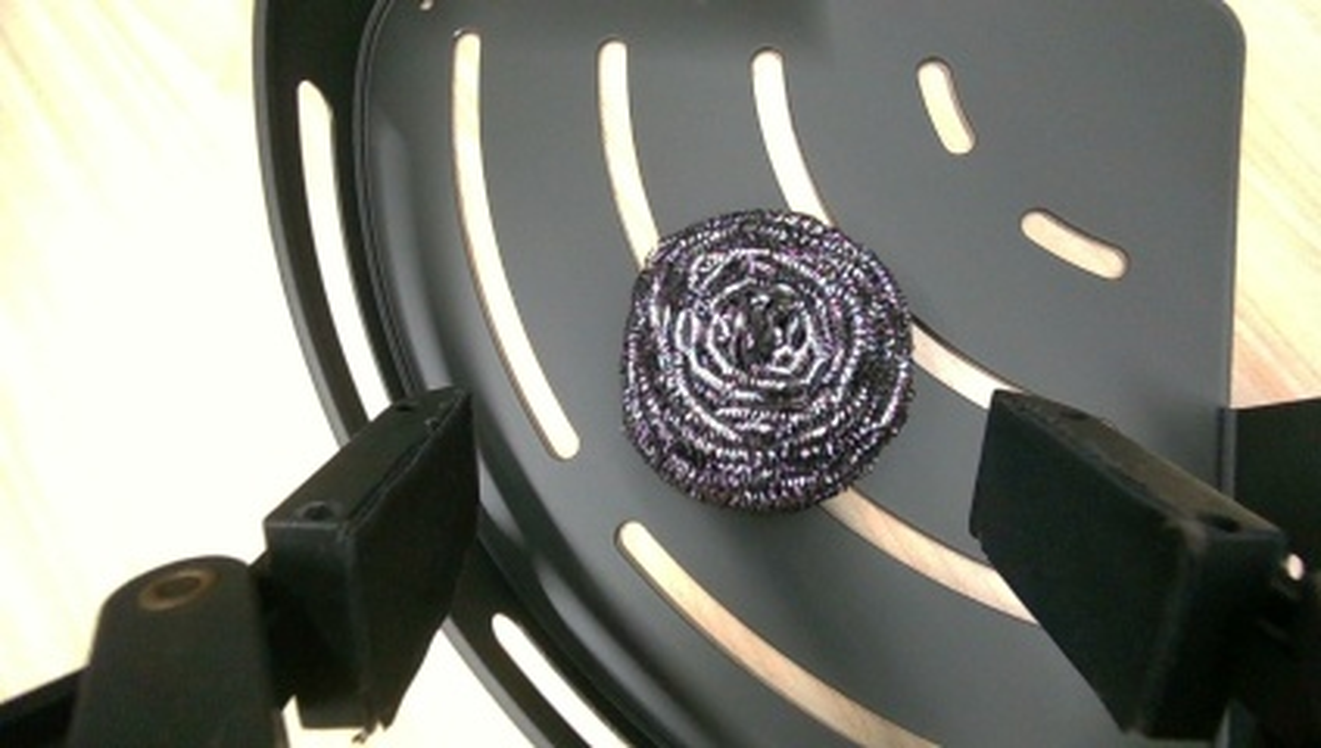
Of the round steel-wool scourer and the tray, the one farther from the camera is the tray.
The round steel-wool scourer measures 0.05 m across.
